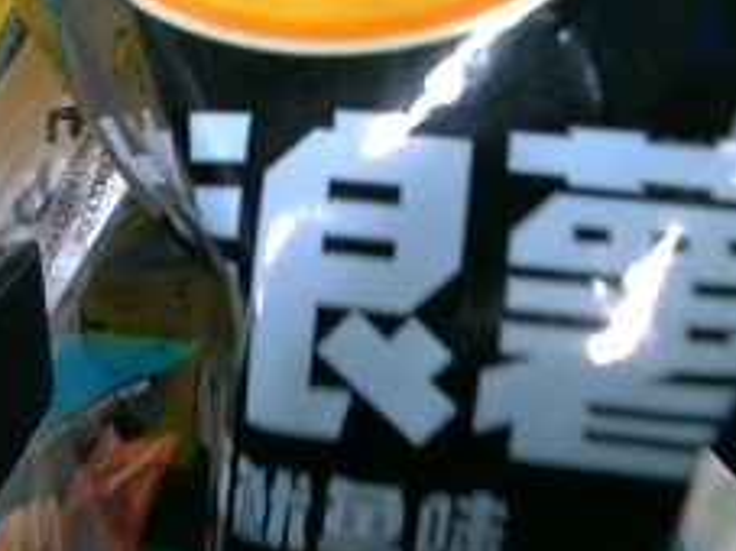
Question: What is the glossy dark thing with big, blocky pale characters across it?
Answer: It is a shiny plastic package printed with Chinese writing.

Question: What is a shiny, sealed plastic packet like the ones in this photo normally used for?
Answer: Holding packaged food

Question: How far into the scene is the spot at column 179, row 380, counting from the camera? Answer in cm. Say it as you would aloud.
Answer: nine centimetres

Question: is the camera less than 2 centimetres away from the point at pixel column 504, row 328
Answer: no

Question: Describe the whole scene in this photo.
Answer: This is a blurry close-up of shiny packaging, mostly black with large pale Chinese characters and part of an orange shape at the top. Bright glare reflects off its surface. On the left are more crinkled, colourful wrappings with patches of blue, yellow and orange-red, and a dark object sits at the left edge.

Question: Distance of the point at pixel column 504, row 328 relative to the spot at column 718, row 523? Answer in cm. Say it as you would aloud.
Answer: thirteen centimetres

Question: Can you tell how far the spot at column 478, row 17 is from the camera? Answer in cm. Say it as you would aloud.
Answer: five centimetres

